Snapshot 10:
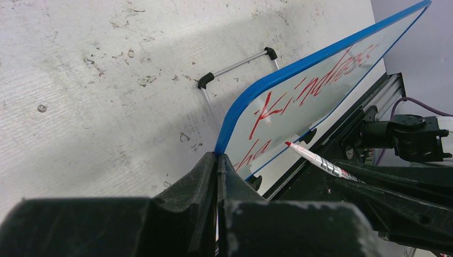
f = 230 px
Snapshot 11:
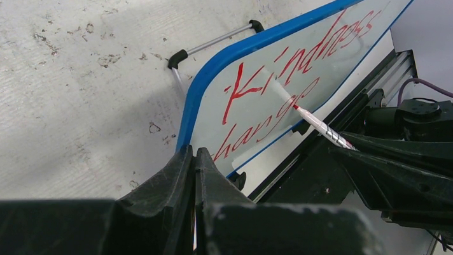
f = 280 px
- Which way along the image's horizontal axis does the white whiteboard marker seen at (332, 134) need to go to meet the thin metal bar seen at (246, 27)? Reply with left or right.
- Left.
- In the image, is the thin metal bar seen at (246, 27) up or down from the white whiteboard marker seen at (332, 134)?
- Up.
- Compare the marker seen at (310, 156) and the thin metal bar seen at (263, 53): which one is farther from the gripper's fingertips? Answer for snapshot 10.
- The thin metal bar.
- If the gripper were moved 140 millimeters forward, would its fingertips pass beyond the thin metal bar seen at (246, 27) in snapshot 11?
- No.
